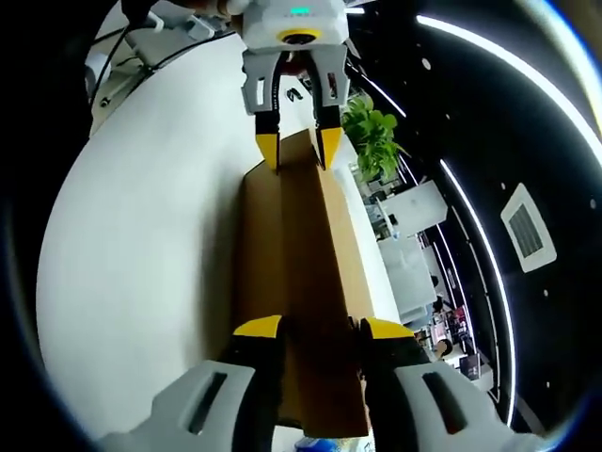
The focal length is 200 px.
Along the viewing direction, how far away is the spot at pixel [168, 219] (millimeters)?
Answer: 144 mm from the camera.
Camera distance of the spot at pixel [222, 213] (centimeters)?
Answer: It's about 21.0 cm away.
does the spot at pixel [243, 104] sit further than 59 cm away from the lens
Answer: no
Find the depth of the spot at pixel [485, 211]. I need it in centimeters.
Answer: The spot at pixel [485, 211] sits about 260.6 cm away.
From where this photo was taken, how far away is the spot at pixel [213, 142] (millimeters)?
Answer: Somewhere near 233 mm.
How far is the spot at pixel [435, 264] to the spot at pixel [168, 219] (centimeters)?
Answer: Best guess: 577.9 cm.
